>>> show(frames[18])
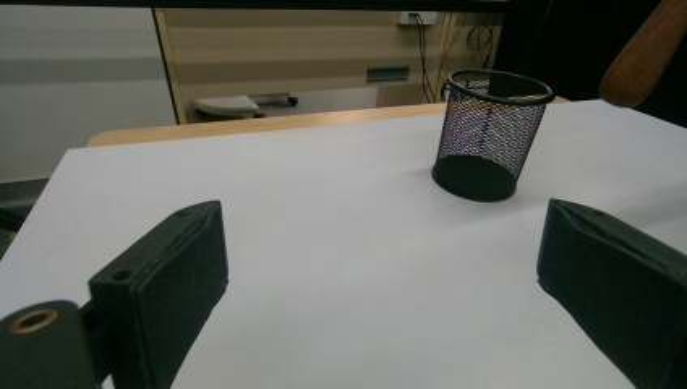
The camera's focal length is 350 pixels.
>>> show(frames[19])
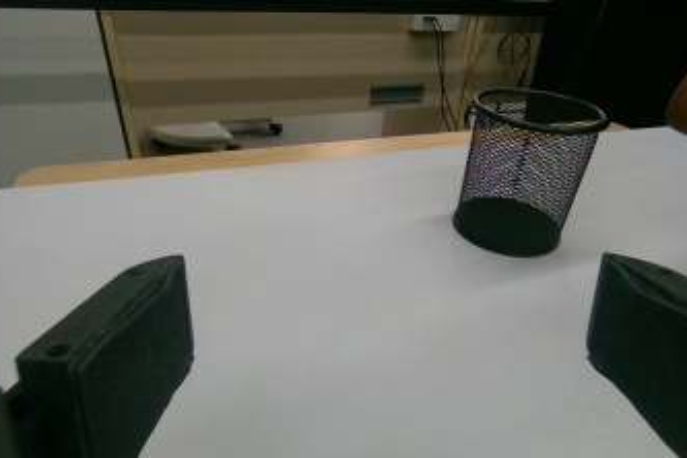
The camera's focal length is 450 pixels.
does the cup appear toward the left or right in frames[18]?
Right.

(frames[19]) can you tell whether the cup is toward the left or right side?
Right.

